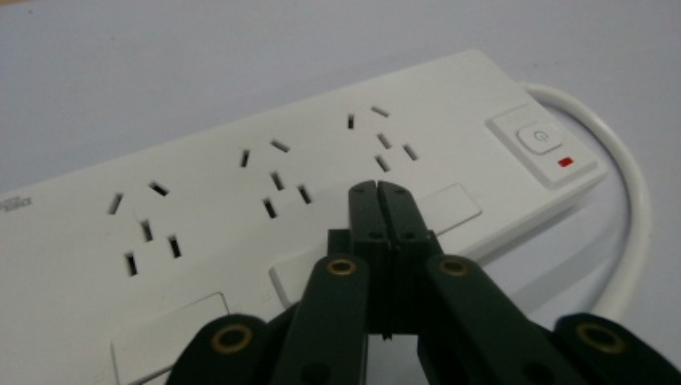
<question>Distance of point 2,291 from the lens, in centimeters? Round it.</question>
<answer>Depth: 10 cm.</answer>
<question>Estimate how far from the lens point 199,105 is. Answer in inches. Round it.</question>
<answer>It's roughly 7 in from the lens.</answer>
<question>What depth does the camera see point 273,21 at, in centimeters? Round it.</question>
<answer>Its depth is about 21 cm.</answer>
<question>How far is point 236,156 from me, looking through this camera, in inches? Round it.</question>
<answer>Roughly 5 in from the viewpoint.</answer>
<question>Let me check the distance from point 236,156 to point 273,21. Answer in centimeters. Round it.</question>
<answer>Roughly 13 cm.</answer>
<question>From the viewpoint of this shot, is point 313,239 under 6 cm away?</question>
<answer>nope</answer>
